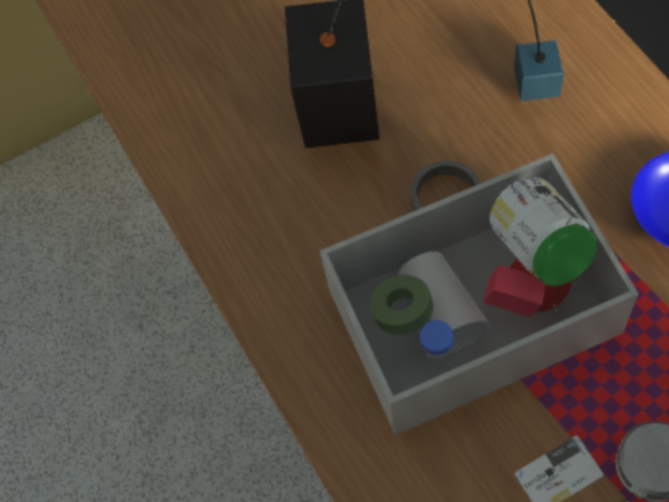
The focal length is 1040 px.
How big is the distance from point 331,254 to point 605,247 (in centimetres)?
31.1

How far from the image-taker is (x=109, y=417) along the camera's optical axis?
2157 mm

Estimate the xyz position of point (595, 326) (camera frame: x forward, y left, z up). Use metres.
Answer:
(1.172, -0.296, -0.086)

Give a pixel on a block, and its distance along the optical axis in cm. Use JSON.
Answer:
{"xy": [514, 291], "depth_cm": 115.4}

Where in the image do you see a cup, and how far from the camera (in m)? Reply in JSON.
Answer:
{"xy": [448, 300], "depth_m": 1.196}

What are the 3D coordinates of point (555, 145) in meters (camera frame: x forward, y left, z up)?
(1.364, -0.293, 0.139)

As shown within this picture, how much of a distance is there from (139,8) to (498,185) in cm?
63.4

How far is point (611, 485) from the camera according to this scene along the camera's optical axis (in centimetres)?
116.6

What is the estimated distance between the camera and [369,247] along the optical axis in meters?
1.226

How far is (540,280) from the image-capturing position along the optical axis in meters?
1.138

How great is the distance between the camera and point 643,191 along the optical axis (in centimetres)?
130.5

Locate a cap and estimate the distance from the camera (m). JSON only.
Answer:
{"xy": [437, 337], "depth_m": 1.162}

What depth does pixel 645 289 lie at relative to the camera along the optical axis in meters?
1.263

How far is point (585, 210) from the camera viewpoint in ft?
3.888

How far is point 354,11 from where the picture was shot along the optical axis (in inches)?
51.63

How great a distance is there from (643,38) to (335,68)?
0.690m
